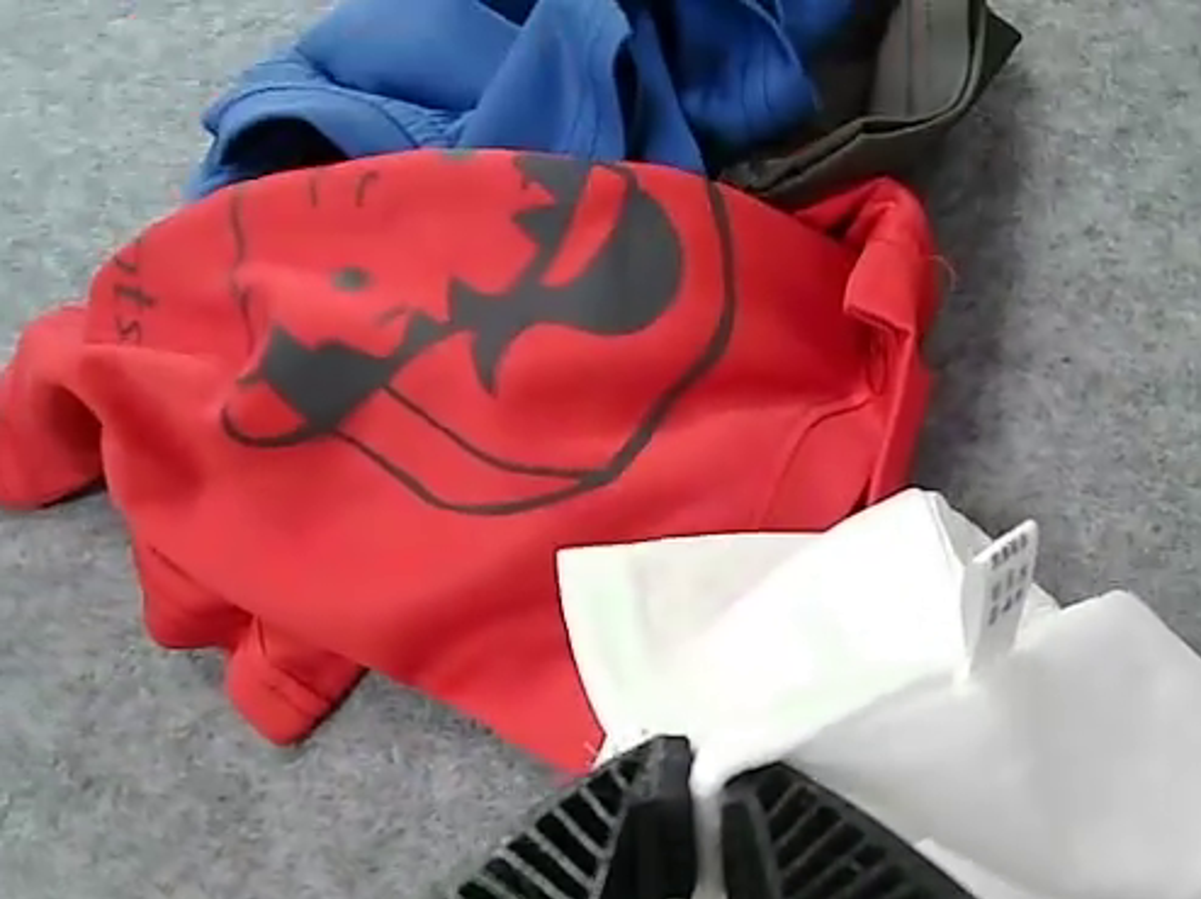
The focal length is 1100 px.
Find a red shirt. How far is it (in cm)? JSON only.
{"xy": [365, 387], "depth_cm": 25.9}
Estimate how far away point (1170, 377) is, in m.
0.305
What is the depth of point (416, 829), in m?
0.302
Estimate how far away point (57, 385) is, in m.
0.303
